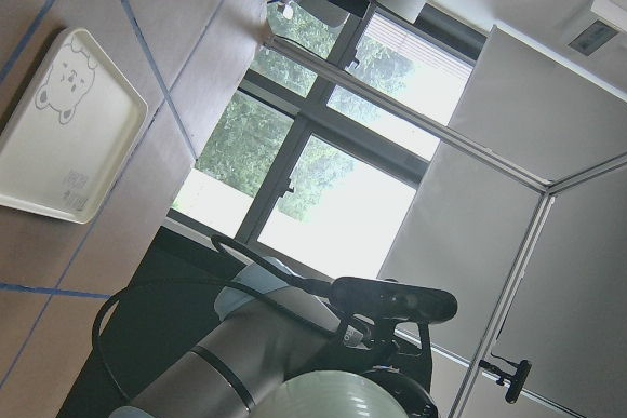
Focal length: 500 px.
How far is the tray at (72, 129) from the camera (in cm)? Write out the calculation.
True size ~ 22.5 cm
Edge pixels: (28, 211), (110, 60)
Size in pixels = sqrt((110 - 28)**2 + (211 - 60)**2) = 172 px
Distance = focal length * true size / size in pixels = 500 * 22.5 / 172 = 65.4 cm
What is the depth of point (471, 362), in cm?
141.2
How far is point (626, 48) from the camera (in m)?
2.37
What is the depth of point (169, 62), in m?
0.86
